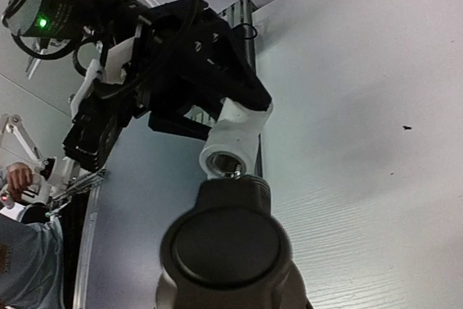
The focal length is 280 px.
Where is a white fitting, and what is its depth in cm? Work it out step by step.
Location: (229, 154)
Edge pixels: (210, 132), (258, 146)
Apparent size = √((258 - 210)² + (146 - 132)²) = 50 px
True size ≈ 3.4 cm
Depth = focal length · true size / apparent size = 280 · 3.4 / 50 = 19.0 cm
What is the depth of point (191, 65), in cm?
17.6
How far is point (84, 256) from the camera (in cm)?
62.8
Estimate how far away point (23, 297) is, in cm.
66.3
